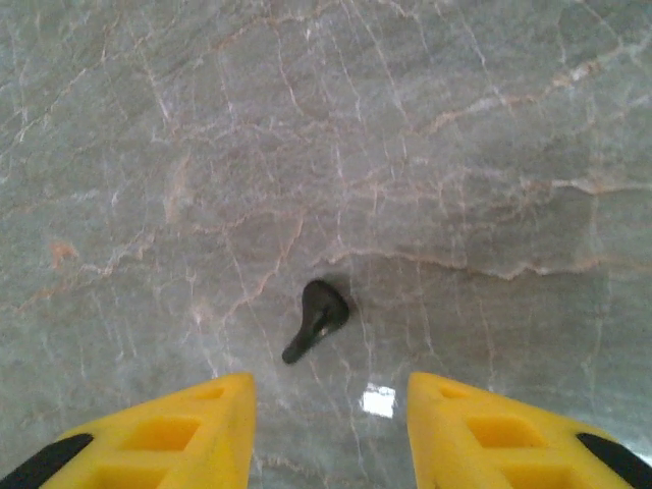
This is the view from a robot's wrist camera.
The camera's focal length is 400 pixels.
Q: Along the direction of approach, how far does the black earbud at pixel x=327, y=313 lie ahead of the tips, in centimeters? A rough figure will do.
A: 3 cm
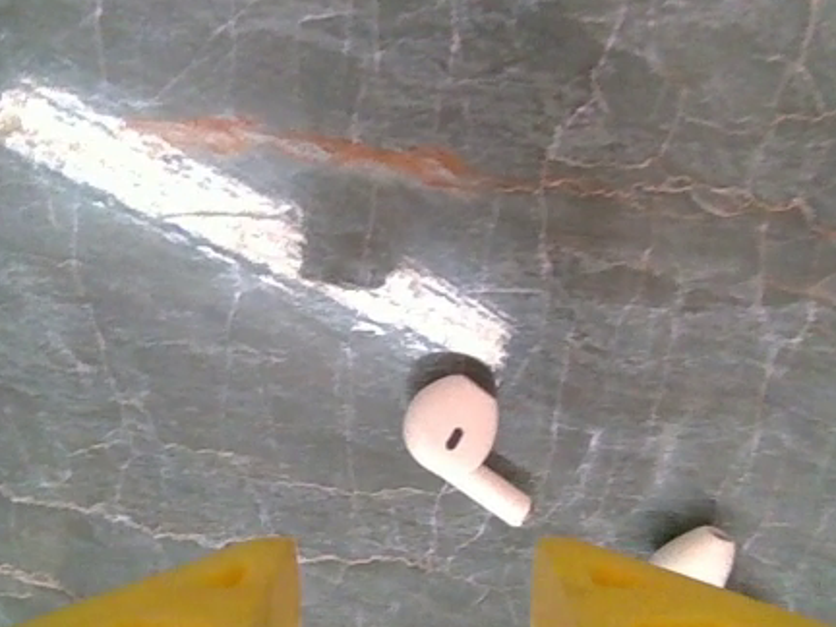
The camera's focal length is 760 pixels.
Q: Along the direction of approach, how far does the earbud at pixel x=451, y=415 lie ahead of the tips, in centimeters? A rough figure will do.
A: 4 cm
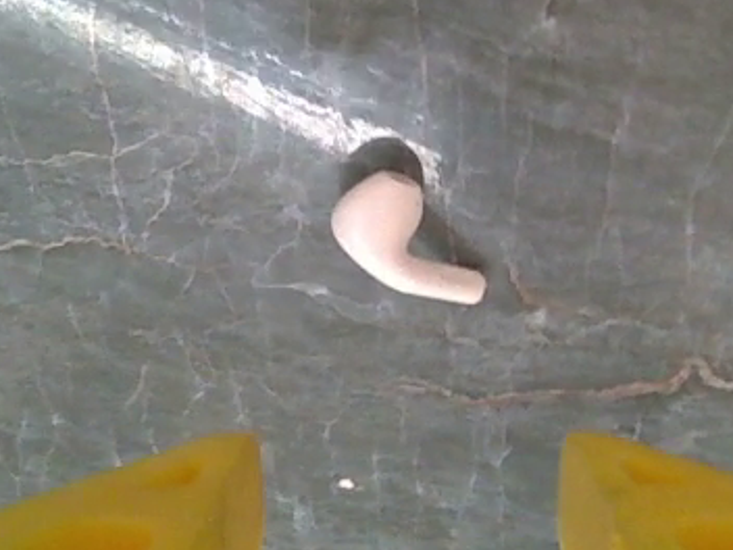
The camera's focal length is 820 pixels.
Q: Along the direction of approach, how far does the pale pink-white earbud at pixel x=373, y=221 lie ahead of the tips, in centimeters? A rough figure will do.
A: 5 cm
